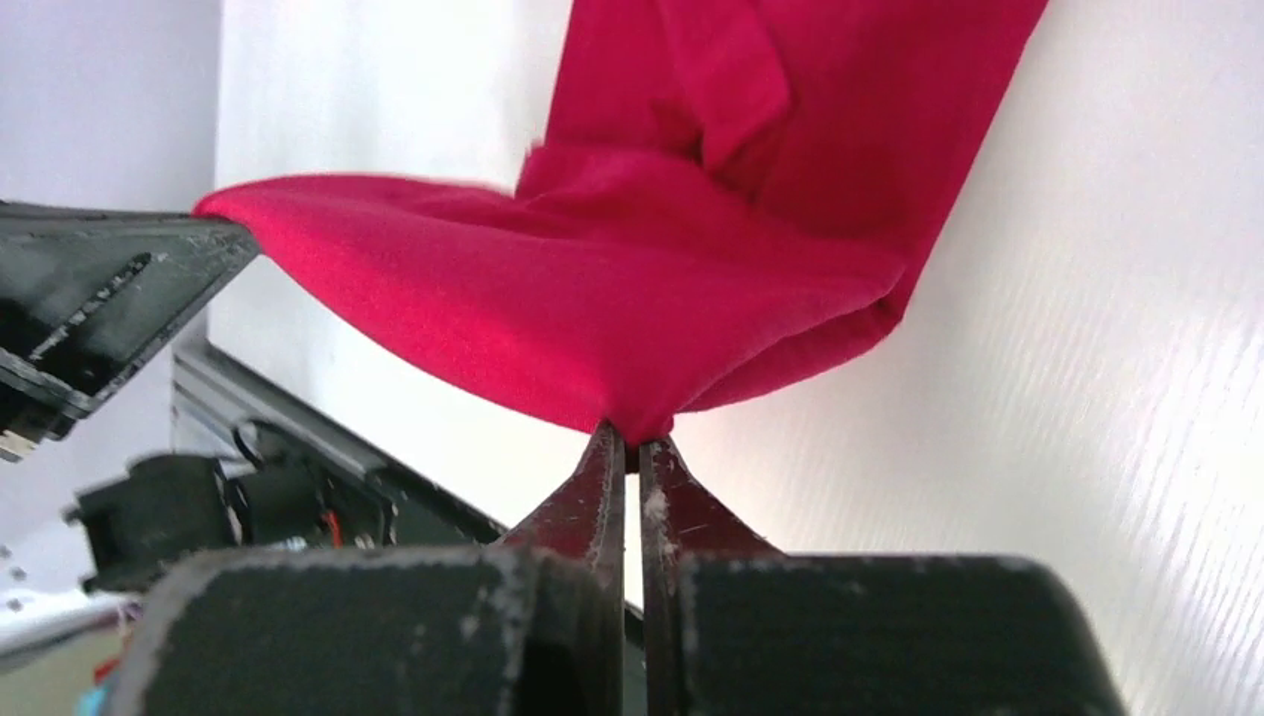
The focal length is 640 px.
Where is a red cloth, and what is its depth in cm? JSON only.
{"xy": [582, 342], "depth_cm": 15.2}
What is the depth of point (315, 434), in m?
0.53
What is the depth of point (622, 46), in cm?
31.0
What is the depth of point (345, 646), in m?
0.03
